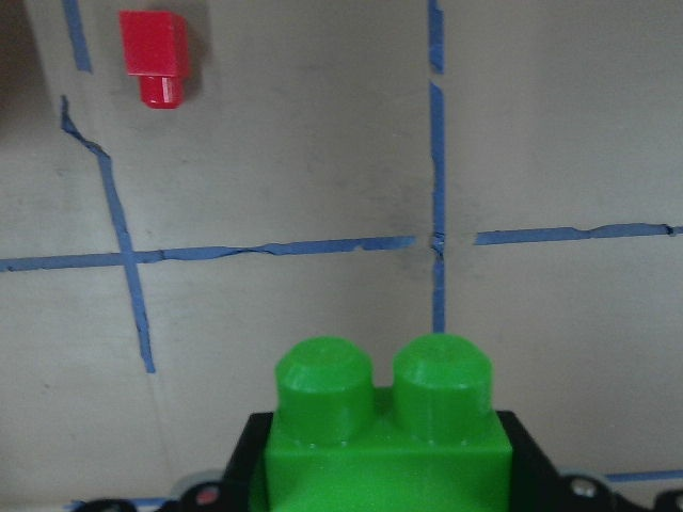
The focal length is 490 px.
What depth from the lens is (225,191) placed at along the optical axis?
0.356 metres

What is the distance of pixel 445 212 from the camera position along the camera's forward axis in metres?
0.364

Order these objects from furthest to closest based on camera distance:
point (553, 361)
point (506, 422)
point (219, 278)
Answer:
point (553, 361)
point (219, 278)
point (506, 422)

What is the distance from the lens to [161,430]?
0.424 meters

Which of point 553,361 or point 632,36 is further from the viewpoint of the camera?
point 553,361

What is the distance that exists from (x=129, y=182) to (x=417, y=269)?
0.221 m

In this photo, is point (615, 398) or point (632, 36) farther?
point (615, 398)

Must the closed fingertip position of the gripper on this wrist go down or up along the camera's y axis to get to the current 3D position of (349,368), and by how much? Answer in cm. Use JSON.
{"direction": "up", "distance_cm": 3.1}

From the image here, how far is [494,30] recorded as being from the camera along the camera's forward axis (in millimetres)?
323

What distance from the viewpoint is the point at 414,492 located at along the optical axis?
12.1 centimetres

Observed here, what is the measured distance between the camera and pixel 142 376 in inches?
16.00

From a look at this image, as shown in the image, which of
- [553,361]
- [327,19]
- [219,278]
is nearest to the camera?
[327,19]

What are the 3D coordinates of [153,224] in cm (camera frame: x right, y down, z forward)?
(-14.4, -2.1, 36.4)

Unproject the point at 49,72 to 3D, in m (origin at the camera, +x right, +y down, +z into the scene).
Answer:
(-0.200, -0.121, 0.329)

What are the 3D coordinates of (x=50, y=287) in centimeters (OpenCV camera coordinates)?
(-22.9, 2.7, 37.9)

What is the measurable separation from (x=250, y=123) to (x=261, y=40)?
5.4cm

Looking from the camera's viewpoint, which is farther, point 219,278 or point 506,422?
point 219,278

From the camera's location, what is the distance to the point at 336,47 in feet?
1.068

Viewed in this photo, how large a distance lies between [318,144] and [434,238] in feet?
0.362

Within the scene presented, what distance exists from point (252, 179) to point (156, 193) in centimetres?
7.1

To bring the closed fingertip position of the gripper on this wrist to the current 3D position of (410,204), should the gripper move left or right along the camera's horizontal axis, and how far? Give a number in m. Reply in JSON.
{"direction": "right", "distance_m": 0.035}

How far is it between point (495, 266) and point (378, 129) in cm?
13.7

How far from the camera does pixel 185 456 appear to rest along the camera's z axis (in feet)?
1.421

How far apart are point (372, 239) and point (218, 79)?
15.5cm

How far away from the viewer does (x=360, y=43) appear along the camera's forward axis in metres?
0.325

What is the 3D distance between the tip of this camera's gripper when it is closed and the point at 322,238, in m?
0.223

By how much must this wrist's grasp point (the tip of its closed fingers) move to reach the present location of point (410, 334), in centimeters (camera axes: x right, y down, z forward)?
(3.9, 0.6, 23.7)
